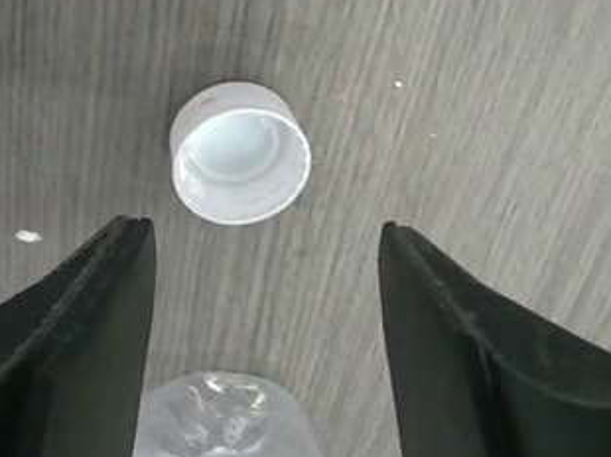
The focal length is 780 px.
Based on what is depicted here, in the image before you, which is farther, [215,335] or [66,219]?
[215,335]

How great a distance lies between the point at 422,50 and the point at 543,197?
0.210 ft

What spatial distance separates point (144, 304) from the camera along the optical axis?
141mm

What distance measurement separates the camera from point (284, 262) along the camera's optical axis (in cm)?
21.2

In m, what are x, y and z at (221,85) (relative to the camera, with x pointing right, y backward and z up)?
(-0.019, -0.173, 0.032)

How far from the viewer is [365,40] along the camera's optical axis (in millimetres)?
175

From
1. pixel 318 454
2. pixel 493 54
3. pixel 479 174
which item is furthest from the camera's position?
pixel 318 454

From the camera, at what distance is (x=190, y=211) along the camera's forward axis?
7.65 inches

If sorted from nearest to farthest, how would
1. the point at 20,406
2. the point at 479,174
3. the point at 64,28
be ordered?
1. the point at 20,406
2. the point at 64,28
3. the point at 479,174

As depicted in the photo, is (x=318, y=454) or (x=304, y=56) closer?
(x=304, y=56)

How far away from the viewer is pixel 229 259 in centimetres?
20.7

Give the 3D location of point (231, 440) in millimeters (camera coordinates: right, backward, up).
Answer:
(-23, -242, -63)

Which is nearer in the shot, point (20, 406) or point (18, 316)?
point (20, 406)

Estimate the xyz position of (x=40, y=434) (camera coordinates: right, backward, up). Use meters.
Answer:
(-0.026, -0.078, -0.020)

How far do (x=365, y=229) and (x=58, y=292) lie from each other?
118 millimetres

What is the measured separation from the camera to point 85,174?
0.592ft

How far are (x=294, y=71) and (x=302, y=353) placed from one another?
0.10m

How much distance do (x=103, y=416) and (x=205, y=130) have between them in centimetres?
7.5

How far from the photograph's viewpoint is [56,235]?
0.19 m

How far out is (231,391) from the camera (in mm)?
234

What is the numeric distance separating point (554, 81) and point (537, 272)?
0.218ft

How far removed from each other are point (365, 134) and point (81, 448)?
116 mm

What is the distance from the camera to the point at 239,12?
16.3 cm
